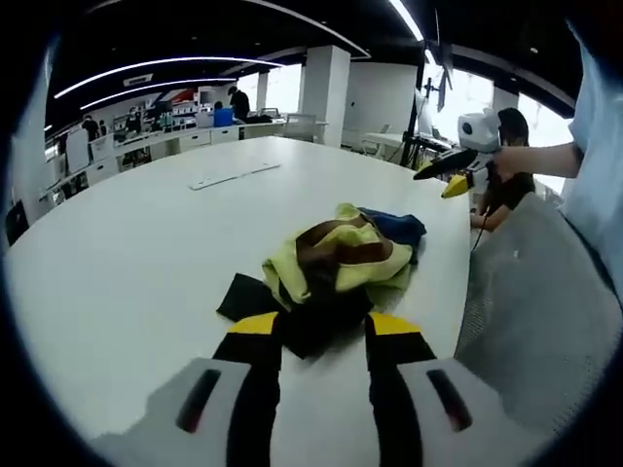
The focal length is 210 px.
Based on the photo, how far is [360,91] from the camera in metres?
4.19

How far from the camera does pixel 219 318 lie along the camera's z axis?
174 mm

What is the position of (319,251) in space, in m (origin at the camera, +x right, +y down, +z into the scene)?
(-0.001, 0.021, 0.191)

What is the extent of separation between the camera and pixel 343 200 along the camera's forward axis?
0.43 metres

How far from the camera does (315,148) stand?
35.30 inches

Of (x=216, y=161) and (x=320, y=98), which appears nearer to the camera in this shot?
(x=216, y=161)

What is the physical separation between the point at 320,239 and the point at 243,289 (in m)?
0.10

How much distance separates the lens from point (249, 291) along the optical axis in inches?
7.93

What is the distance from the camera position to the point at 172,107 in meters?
3.91

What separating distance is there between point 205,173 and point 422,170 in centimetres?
56.7

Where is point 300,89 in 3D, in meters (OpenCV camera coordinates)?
(-0.542, -3.680, 4.498)

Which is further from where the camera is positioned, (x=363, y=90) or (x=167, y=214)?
(x=363, y=90)

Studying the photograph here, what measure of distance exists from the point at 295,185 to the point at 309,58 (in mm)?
4711

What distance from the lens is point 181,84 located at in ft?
13.44

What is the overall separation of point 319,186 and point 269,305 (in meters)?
0.35

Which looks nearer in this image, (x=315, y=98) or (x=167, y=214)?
(x=167, y=214)

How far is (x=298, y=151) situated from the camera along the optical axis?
819 millimetres

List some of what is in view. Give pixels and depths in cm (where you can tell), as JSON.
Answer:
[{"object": "garment", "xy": [336, 261], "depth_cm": 18.8}, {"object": "white table", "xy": [127, 263]}]
